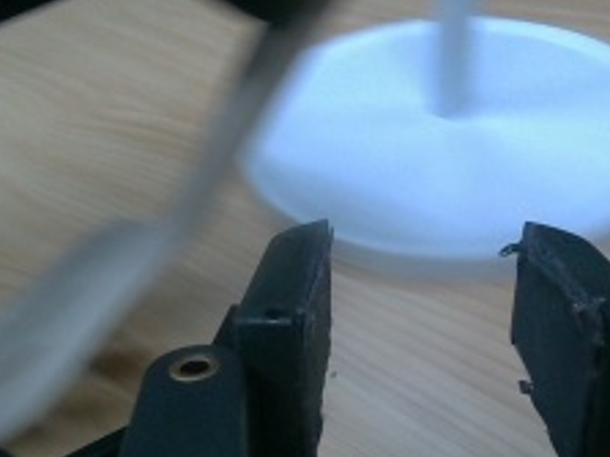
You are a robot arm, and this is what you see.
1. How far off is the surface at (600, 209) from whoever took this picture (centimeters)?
21.9 cm.
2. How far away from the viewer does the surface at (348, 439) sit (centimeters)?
17.9 cm.
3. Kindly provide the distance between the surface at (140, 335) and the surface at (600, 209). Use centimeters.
18.1 cm.
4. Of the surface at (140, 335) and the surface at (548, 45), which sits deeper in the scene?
The surface at (548, 45).
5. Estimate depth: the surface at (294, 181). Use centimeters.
26.5 cm.
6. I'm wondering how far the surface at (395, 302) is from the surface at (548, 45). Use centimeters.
19.7 cm.
